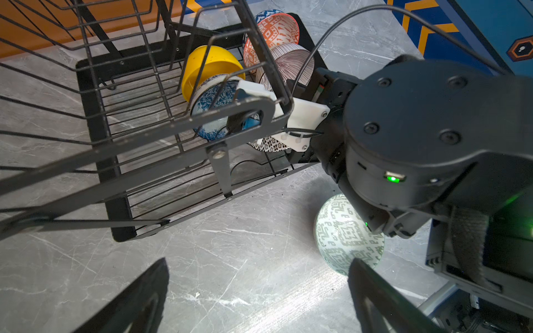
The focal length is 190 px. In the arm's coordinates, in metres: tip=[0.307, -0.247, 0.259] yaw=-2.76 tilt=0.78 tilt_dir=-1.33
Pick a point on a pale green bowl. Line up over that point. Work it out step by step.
Pale green bowl: at (343, 233)
Going straight down, the gripper lands at: (239, 239)
Offset right in the image ≈ 0.191 m
Offset up in the image ≈ 0.006 m
Image right, in the arm's axes = (cos(yaw), sin(yaw)) = (cos(-2.76), sin(-2.76)) = (-0.928, -0.372)
Image up, in the arm's axes = (-sin(yaw), cos(yaw)) = (0.372, -0.928)
Move = offset right × image right + offset up × image up = 0.191 × (-0.928, -0.372) + 0.006 × (0.372, -0.928) = (-0.175, -0.077) m
New position = tip + move = (0.307, -0.247) + (-0.175, -0.077) = (0.132, -0.324) m
Distance to move = √((-0.175)² + (-0.077)²) = 0.191 m
Lined up before moving (within 0.02 m)? 0.191 ≥ 0.02, so no
